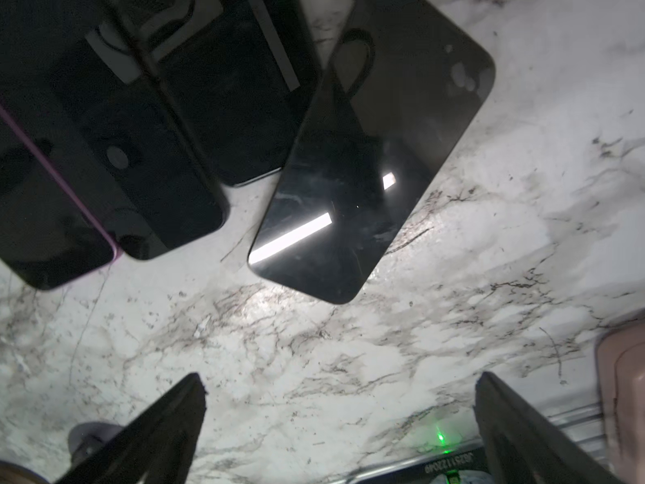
**Question:** In the direction the gripper is pointing, how far off is the phone at (408, 76)?
A: 12 cm
B: 5 cm
C: 18 cm
D: 8 cm
**Answer:** D

**Question:** Camera view: the phone at (408, 76) left or right of the gripper?
A: right
B: left
**Answer:** A

